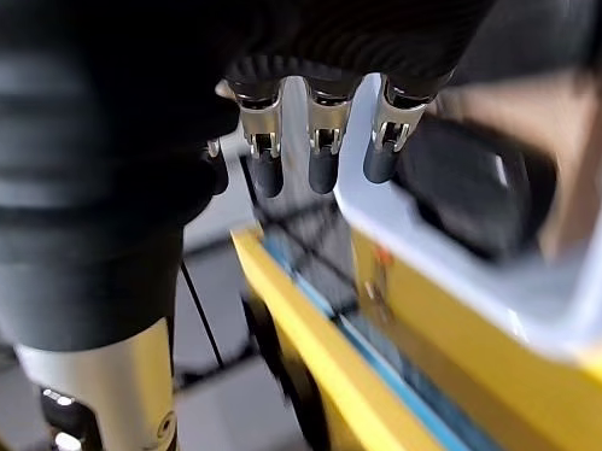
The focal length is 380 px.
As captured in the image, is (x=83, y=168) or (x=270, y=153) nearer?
(x=83, y=168)

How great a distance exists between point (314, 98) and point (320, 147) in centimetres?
3.0

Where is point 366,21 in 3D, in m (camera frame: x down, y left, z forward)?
(-0.033, -0.011, 0.065)

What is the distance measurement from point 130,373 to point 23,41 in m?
0.049

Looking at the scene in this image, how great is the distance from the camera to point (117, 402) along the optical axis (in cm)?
6.3

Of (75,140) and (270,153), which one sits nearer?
(75,140)

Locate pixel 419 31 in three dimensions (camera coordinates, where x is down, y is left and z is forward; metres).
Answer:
(-0.034, -0.021, 0.069)

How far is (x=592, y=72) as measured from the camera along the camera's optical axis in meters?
0.225

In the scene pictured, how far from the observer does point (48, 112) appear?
0.042 m

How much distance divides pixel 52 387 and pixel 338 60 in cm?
7.3

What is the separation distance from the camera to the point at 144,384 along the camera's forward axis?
0.065 metres

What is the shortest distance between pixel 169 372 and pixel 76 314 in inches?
0.99

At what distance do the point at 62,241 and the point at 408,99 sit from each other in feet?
0.314

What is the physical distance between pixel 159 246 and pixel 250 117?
0.094 metres

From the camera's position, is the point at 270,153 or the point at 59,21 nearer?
the point at 59,21

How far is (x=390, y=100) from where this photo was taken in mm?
121

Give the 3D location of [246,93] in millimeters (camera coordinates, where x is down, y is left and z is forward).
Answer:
(-41, 17, 122)

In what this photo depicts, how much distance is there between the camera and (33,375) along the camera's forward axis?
0.061m

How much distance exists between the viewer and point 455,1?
6.5 centimetres

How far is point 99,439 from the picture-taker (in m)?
0.065

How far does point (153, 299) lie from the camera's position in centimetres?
6.0
